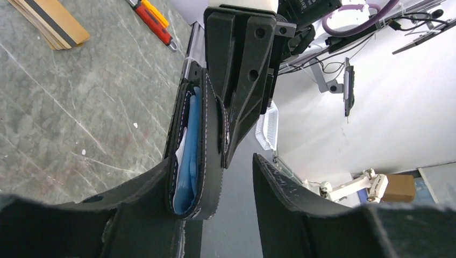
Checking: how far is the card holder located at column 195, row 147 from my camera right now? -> 11.2 centimetres
